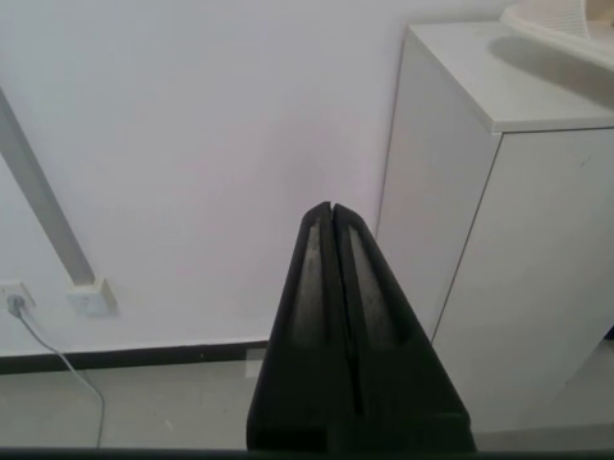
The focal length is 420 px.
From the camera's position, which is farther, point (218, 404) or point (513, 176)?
point (218, 404)

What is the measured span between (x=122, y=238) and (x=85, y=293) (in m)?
0.14

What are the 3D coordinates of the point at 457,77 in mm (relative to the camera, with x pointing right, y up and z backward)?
(129, 132, -367)

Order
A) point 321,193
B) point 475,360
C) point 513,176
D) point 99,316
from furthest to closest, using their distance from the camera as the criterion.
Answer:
point 99,316 → point 321,193 → point 475,360 → point 513,176

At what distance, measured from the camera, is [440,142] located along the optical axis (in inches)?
16.19

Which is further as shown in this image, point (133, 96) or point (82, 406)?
point (82, 406)

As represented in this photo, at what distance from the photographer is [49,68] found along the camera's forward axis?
50.2 cm

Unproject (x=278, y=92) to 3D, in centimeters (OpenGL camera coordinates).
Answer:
(-3.8, 17.8, -54.7)

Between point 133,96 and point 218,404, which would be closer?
point 133,96

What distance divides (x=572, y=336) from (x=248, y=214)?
0.47m

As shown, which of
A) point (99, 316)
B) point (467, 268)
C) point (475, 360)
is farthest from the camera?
point (99, 316)

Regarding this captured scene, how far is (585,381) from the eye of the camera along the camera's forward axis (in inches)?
30.78

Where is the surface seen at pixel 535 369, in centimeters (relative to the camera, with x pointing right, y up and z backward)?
(31.0, -19.0, -57.1)

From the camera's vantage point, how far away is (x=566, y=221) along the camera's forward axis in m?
0.37

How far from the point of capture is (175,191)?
634 mm

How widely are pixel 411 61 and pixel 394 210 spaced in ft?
0.66

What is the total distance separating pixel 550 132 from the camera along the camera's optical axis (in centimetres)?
30.3

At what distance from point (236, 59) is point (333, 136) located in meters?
0.17

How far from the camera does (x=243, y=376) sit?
921mm

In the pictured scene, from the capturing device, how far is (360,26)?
1.651ft

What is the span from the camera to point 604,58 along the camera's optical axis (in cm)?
29.8

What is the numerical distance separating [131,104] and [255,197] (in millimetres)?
217

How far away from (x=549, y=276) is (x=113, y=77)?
543 millimetres
